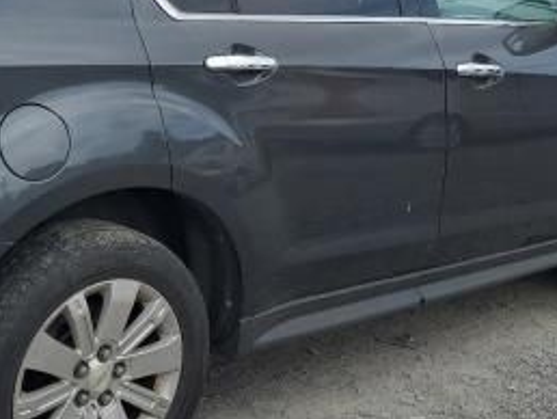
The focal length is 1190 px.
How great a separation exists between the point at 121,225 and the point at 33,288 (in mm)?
394

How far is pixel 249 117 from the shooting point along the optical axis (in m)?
3.14

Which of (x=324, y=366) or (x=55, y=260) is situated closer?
(x=55, y=260)

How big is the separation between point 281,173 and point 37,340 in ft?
2.77

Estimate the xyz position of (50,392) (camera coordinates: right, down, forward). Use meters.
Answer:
(-0.55, 0.44, 2.85)

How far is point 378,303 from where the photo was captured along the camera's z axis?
375 centimetres

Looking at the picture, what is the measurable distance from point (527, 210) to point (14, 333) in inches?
82.1

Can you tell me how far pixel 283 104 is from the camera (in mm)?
3228

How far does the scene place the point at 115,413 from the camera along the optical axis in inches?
119

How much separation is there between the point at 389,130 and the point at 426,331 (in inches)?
49.5

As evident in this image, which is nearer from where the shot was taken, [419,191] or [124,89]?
[124,89]

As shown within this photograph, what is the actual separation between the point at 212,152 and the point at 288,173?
0.98ft

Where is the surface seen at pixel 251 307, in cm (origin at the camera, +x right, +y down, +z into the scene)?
(-8, 27, 334)

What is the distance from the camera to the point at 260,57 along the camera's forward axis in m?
3.17

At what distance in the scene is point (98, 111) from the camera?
2.79m

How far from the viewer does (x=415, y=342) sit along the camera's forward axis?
4449 mm

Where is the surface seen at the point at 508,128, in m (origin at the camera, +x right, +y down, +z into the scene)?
(0.74, -0.27, 3.98)

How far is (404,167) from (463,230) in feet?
1.39

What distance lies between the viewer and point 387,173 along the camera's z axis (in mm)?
3571

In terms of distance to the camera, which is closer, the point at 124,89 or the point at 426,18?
the point at 124,89

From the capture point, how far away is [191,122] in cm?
299
